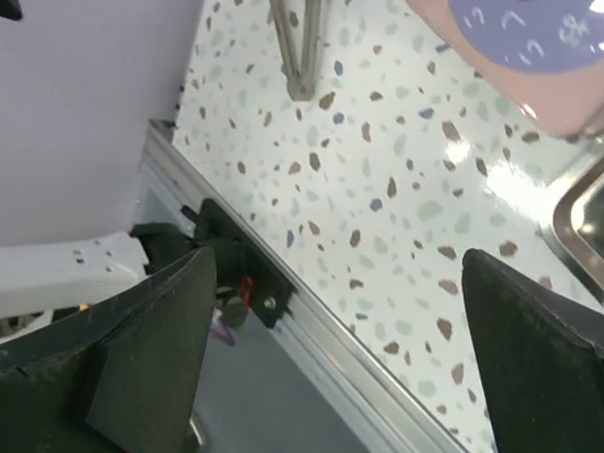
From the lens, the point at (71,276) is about twenty inches away.
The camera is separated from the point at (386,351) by twenty inches.
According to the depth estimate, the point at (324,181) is twenty-two inches from the camera.
